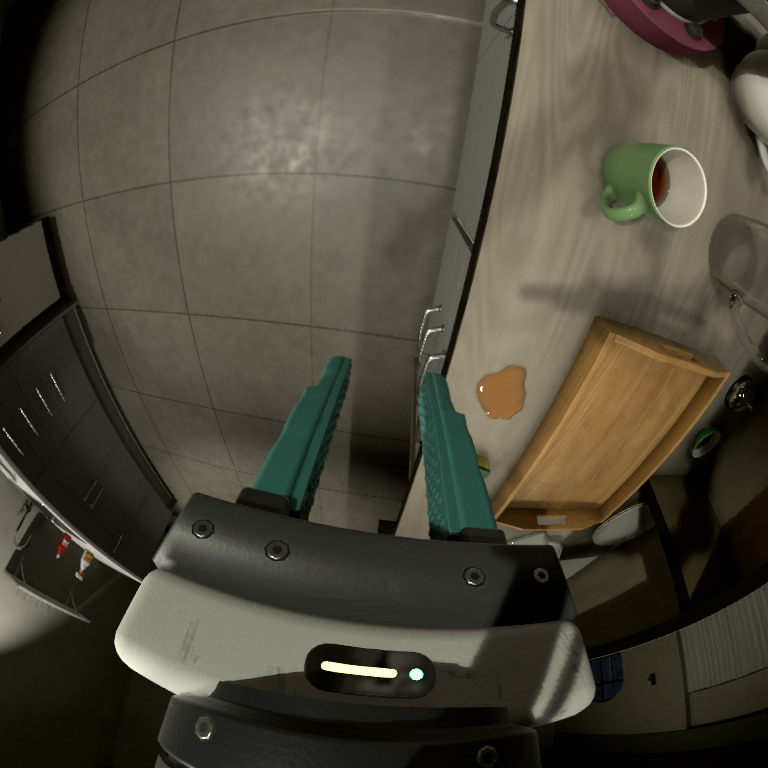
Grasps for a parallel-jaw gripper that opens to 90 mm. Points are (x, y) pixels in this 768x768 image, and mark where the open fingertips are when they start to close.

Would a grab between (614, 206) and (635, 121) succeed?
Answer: No

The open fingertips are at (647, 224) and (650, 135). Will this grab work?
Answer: Yes

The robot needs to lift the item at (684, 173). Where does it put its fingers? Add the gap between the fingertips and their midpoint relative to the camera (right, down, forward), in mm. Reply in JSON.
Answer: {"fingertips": [[644, 138], [660, 226]], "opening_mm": 90, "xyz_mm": [255, -189, 193]}

